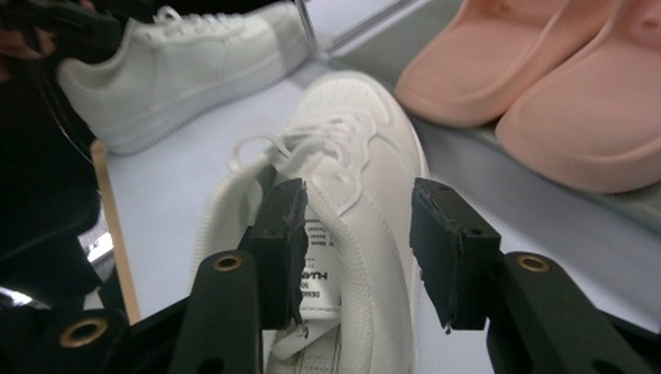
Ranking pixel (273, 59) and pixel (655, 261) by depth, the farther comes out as pixel (273, 59).
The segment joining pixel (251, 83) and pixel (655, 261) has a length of 36.8cm.
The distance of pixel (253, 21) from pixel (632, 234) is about 37.7cm.
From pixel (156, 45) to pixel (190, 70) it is 3.8cm.
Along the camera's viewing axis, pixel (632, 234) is 18.0cm out.
